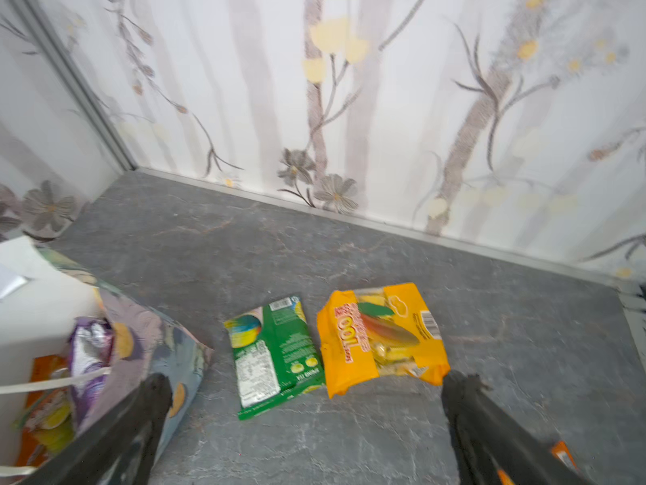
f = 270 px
Q1. If I exchange the positions of the green packet at (274, 357) and the yellow-orange packet at (379, 340), which way does the yellow-orange packet at (379, 340) travel in this photo, right or left?
A1. Left

Q2. Would a robot that believes the yellow-orange packet at (379, 340) is further left than the green packet at (274, 357) in this view be mistaken?
A2. Yes

